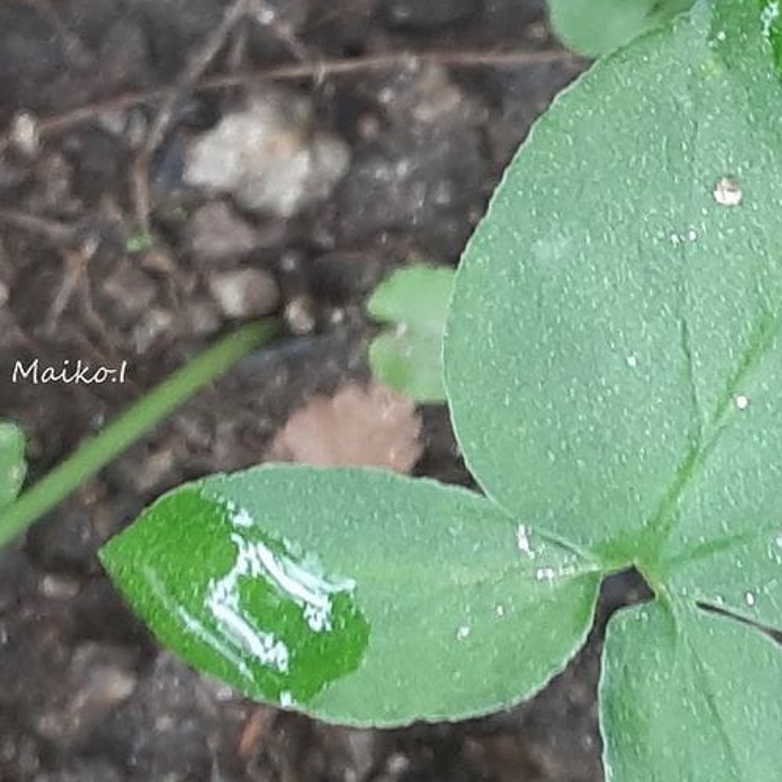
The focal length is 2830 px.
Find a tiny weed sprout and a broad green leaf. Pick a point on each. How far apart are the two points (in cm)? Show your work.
Tiny weed sprout: pixel (411, 331), depth ~ 22.8 cm
Broad green leaf: pixel (353, 590), depth ~ 18.5 cm
Offset in the image plane ~ 2.0 cm
Depth offset = 22.8 - 18.5 = 4.3 cm
Distance = sqrt(offset in the image plane**2 + depth offset**2) = sqrt(2.0**2 + 4.3**2) = 4.7 cm
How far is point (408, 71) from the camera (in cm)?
23.6
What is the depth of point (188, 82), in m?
0.24
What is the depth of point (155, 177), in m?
0.23
